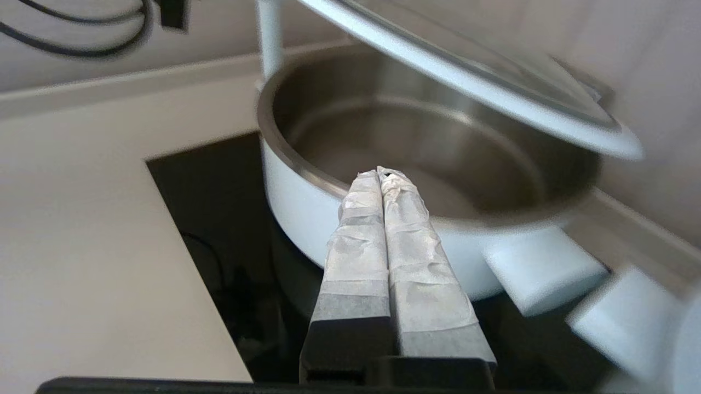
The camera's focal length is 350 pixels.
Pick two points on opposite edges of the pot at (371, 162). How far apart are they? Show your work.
True size ≈ 24.0 cm
Edges: (262, 137), (571, 208)
Apparent size = √((571 - 262)² + (208 - 137)²) = 317 px
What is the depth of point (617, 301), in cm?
21.4
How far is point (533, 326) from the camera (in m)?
0.293
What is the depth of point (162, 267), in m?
0.303
